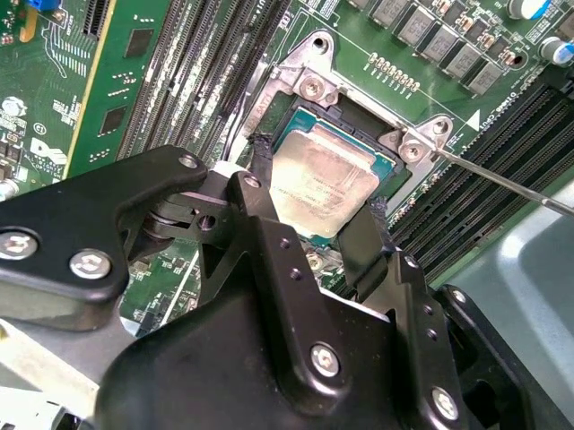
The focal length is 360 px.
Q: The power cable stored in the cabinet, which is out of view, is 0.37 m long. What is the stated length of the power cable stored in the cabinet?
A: The stated length of the power cable is 0.37 m.
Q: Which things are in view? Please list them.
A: Black gripper, processor, socket frame, green circuit boards, memory slots, screws, metal rod
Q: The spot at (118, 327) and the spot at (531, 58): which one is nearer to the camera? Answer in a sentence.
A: Looking at the spot at (118, 327) and the spot at (531, 58), the camera sits closer to the spot at (118, 327).
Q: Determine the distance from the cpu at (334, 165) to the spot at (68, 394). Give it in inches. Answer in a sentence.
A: The distance from the cpu at (334, 165) to the spot at (68, 394) is 4.4 in.
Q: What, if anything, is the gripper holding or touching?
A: The gripper's fingers are positioned at the sides of a square processor with a metal lid.
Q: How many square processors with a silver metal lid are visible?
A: There is one such processor visible.
